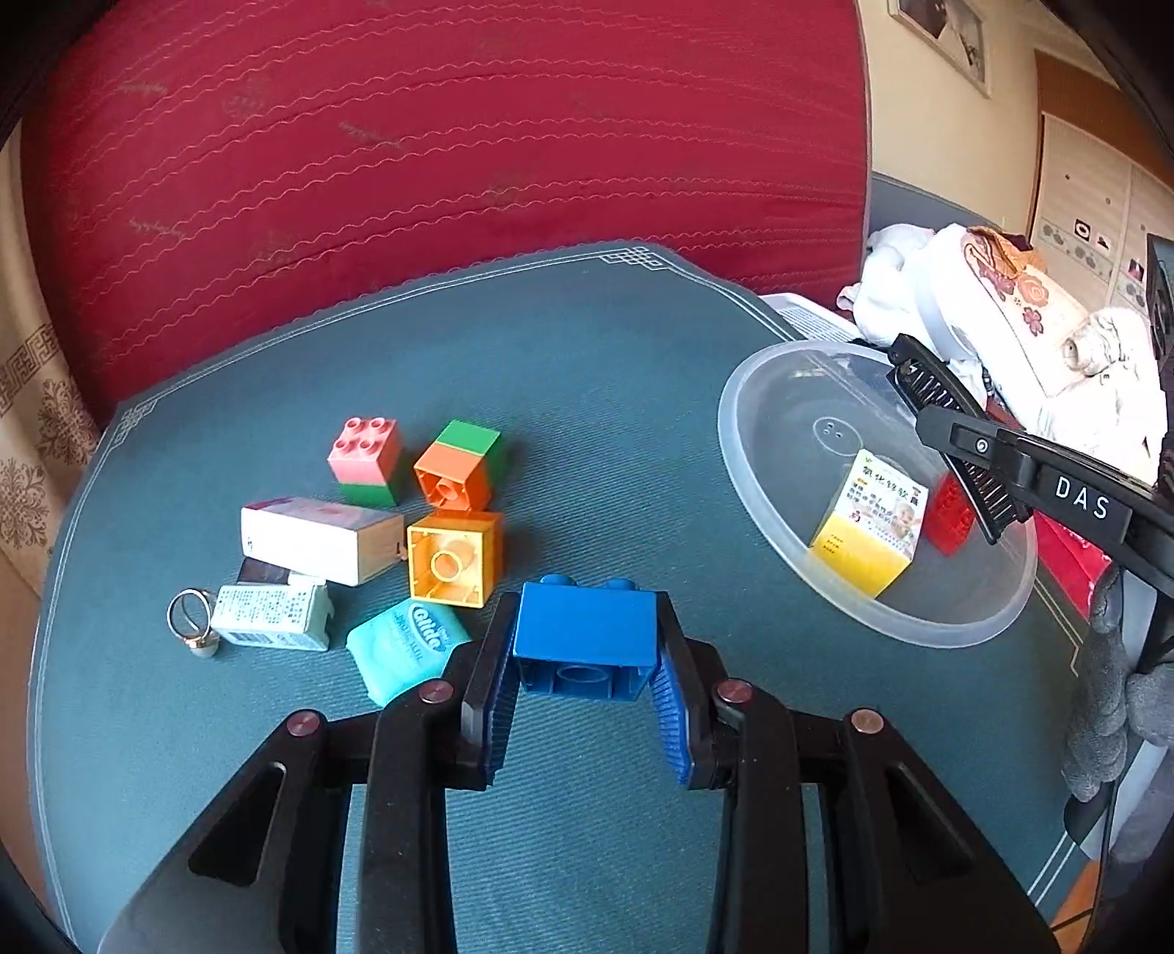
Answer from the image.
<question>If the pink brick at pixel (368, 445) and the blue brick at pixel (580, 641) were swept leftward together in the camera's view, which of the pink brick at pixel (368, 445) or the blue brick at pixel (580, 641) would be at the back, liable to be bumped from behind?</question>
<answer>the blue brick</answer>
<question>If objects were handed over in order from the top of the image to the bottom, which of the blue brick at pixel (580, 641) or the pink brick at pixel (368, 445) would be handed over last?</question>
<answer>the blue brick</answer>
<question>If a caption for this image read 'the pink brick at pixel (368, 445) is on the right, the blue brick at pixel (580, 641) is on the left', would the caption contain an error?</question>
<answer>yes</answer>
<question>If the camera fired its flash, would the pink brick at pixel (368, 445) catch less of that light than the blue brick at pixel (580, 641)?</question>
<answer>yes</answer>
<question>Which of the pink brick at pixel (368, 445) or the blue brick at pixel (580, 641) could the wrist camera touch with a shorter straight move?</question>
<answer>the blue brick</answer>
